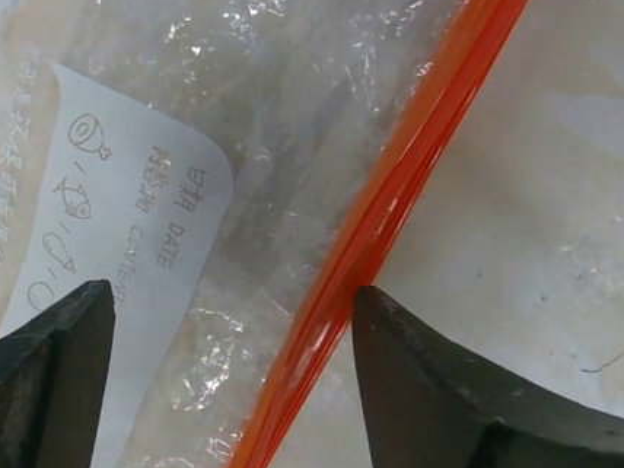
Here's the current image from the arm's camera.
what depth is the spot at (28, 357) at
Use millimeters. approximately 90 millimeters
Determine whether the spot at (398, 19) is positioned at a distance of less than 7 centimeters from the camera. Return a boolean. false
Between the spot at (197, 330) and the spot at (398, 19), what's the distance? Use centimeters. approximately 9.5 centimeters
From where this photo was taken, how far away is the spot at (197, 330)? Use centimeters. approximately 17.2 centimeters
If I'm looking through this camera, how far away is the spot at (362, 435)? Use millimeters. approximately 170 millimeters
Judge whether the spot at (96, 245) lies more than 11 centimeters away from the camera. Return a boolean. true
